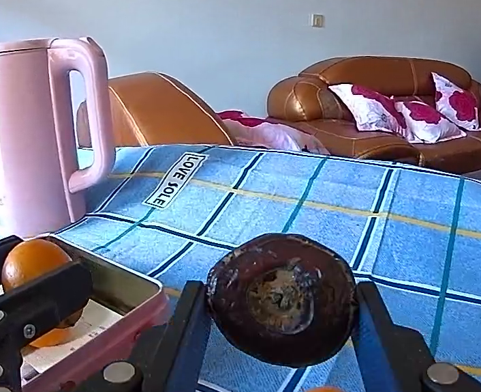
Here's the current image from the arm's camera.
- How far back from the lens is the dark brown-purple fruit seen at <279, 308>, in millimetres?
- 106 millimetres
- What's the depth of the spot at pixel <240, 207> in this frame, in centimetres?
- 43.3 centimetres
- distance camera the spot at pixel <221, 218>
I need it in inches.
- 16.8 inches
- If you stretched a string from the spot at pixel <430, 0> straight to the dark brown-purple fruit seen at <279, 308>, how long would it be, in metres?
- 3.726 metres
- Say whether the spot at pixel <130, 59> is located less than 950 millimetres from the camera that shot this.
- No
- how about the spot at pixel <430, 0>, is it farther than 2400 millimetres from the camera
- Yes
